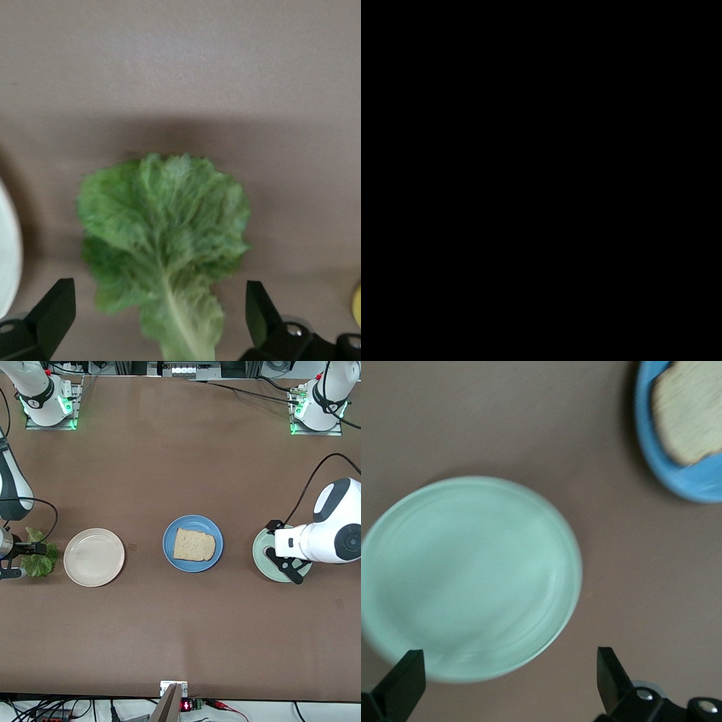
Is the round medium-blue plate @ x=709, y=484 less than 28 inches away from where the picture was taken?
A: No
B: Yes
B: Yes
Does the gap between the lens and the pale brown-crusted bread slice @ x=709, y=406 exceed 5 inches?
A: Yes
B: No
A: Yes
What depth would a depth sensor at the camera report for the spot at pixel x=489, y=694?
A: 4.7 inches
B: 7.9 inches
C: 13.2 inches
C: 13.2 inches
